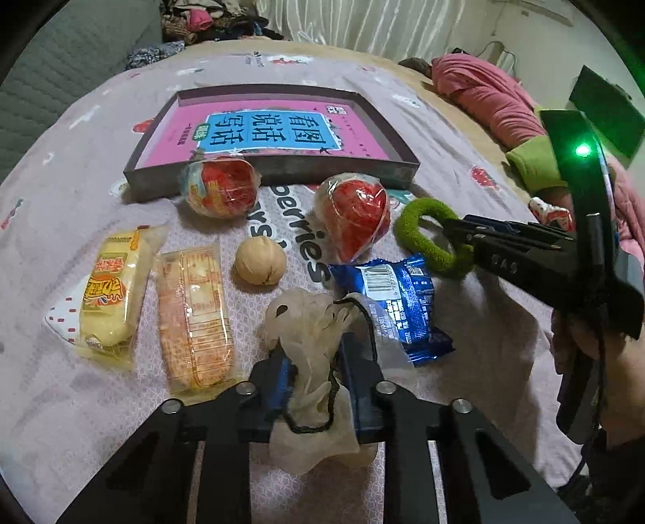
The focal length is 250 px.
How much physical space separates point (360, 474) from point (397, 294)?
0.343 ft

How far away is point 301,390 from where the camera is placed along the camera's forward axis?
0.087 metres

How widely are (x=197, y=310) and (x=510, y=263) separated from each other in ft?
0.558

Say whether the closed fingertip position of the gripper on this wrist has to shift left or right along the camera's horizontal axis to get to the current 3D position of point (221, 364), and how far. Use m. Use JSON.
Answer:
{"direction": "left", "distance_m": 0.047}

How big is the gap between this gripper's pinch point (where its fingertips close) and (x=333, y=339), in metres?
0.028

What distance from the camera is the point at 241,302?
0.488ft

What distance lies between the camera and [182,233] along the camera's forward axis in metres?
0.172

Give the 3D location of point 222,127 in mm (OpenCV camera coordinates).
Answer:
(-124, -192, 263)

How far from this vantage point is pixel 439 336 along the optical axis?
13.3 centimetres

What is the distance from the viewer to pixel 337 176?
16.4 centimetres

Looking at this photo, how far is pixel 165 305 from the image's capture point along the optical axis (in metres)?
0.116

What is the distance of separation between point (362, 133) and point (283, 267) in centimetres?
25.9

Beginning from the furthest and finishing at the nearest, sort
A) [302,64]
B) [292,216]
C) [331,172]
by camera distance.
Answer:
[302,64], [331,172], [292,216]

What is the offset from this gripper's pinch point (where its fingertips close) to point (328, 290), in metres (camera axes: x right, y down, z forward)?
(0.007, -0.026, 0.032)

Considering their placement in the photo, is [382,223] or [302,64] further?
[302,64]

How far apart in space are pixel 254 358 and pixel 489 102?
0.927 m

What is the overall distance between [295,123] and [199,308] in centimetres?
28.2

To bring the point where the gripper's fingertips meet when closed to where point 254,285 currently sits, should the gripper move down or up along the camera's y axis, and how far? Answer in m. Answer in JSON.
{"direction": "up", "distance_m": 0.029}

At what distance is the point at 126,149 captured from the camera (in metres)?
0.218

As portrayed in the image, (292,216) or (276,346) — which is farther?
(292,216)

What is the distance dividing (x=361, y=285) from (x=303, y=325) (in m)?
0.048

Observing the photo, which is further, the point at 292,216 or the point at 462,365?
the point at 292,216

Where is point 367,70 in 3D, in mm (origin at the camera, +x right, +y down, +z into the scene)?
(159, -671, 595)

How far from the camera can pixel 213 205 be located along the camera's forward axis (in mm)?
162

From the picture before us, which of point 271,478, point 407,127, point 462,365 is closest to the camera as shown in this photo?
point 271,478

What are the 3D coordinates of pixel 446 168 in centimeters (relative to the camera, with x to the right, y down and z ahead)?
(18.5, -15.6, 30.2)

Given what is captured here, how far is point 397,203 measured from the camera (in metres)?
0.239
